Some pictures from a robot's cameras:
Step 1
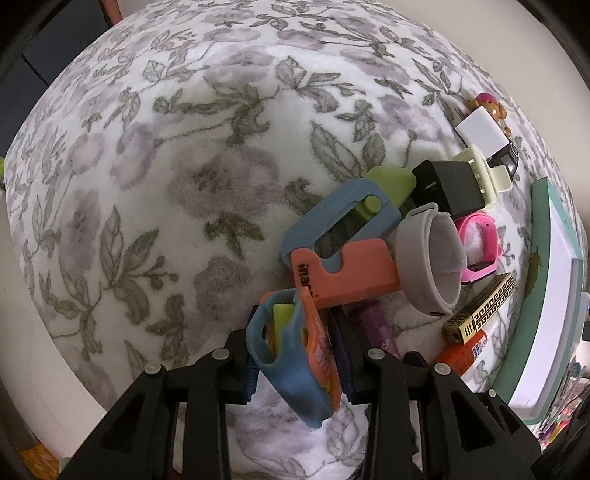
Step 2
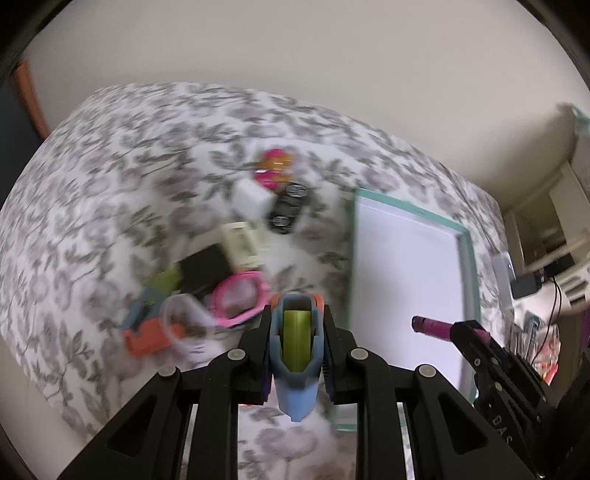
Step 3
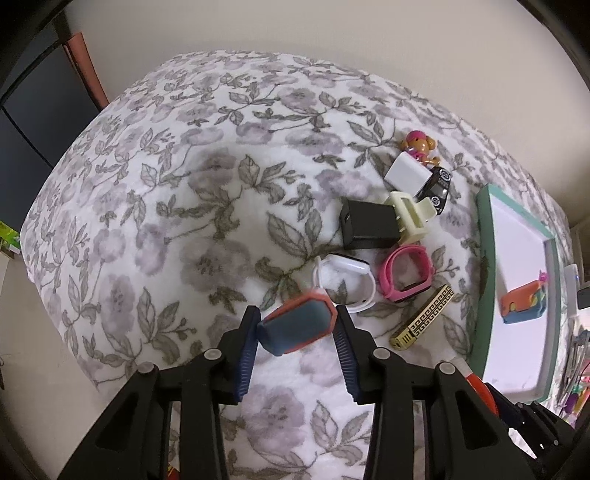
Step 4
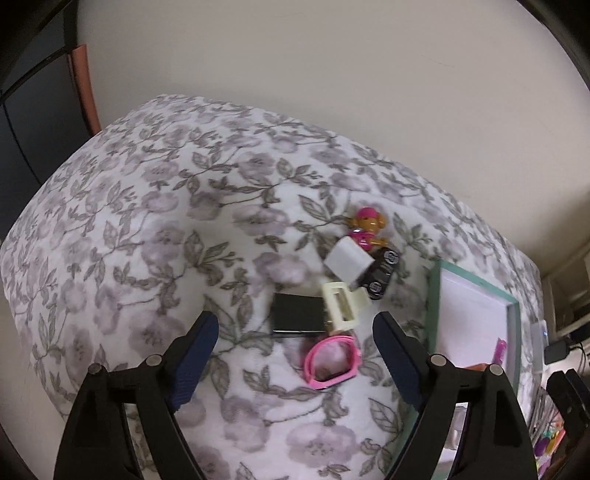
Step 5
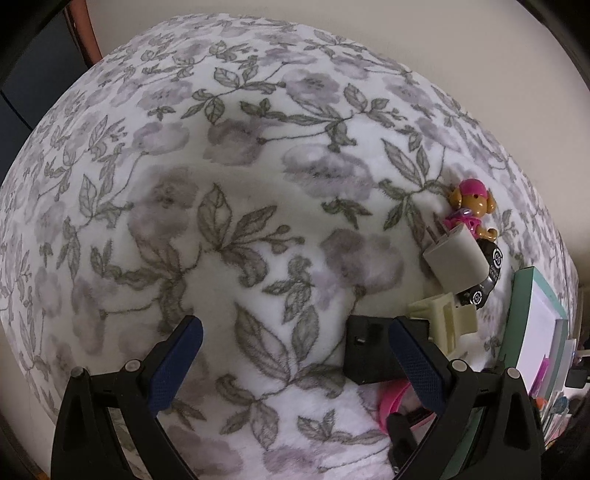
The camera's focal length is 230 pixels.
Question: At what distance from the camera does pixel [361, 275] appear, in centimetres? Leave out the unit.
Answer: 15.4

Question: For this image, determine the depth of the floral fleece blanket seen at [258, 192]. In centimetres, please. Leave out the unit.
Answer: 16.0

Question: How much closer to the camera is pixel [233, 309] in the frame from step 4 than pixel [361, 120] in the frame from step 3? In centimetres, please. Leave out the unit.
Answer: 5.5

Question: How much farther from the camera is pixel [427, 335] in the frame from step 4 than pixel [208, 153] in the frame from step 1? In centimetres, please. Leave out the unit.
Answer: 9.9

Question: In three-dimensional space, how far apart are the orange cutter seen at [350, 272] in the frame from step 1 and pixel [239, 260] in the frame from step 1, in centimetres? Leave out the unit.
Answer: 6.1

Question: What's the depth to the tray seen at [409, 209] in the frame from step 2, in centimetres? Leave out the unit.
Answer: 30.4

